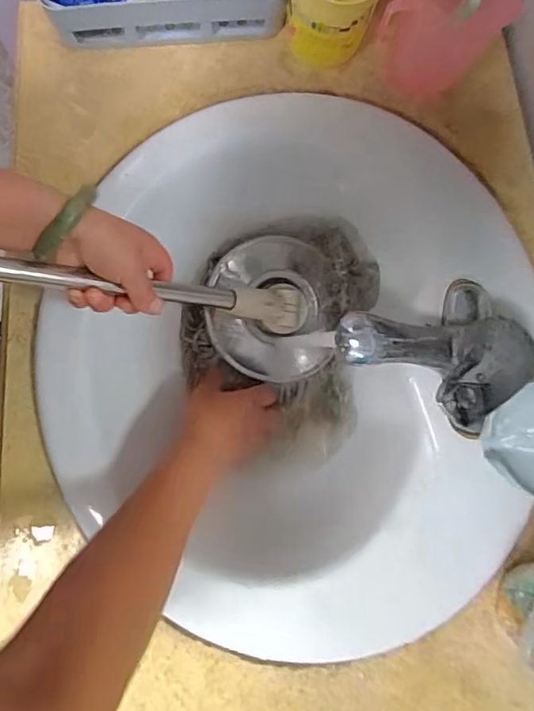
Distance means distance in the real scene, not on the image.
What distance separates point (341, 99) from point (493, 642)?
1.581 ft

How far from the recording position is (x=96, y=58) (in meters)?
0.470

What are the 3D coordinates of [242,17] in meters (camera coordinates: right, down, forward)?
(-0.025, -0.342, 0.445)

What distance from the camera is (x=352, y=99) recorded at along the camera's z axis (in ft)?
1.603

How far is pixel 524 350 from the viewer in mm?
417

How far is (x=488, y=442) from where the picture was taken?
1.488ft

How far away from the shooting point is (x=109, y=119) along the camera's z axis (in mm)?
478

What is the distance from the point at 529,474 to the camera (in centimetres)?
44.3

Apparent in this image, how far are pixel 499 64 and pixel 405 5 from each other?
0.106 meters

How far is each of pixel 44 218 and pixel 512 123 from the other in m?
0.432

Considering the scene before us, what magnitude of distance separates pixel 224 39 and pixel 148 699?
60.4cm

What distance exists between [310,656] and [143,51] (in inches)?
22.47

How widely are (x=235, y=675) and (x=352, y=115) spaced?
0.500 meters

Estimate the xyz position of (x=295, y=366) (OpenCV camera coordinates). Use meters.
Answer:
(0.023, -0.001, 0.575)

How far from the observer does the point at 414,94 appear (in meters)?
0.500

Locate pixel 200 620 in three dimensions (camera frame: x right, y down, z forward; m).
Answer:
(-0.061, 0.197, 0.462)

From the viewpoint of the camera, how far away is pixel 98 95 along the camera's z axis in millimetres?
479

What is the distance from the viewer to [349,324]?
0.433m
